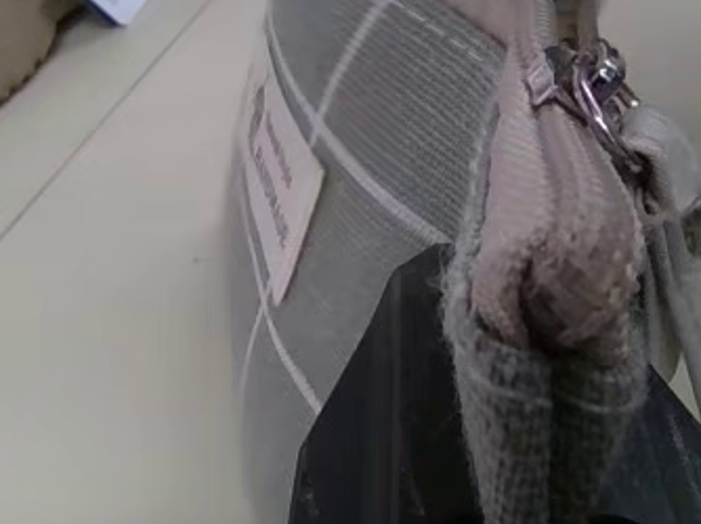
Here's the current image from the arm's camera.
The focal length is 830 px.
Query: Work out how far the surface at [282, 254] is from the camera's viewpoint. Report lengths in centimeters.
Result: The depth is 14.8 centimeters.
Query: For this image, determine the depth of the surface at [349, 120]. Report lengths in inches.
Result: It's about 4.9 inches away.
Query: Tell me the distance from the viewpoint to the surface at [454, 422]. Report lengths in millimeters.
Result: Somewhere near 67 millimeters.
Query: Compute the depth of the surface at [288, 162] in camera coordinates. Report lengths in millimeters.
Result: I'd estimate 143 millimeters.
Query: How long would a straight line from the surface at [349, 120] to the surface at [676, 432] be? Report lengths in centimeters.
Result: It's about 7.2 centimeters.
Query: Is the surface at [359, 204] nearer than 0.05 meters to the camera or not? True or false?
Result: False
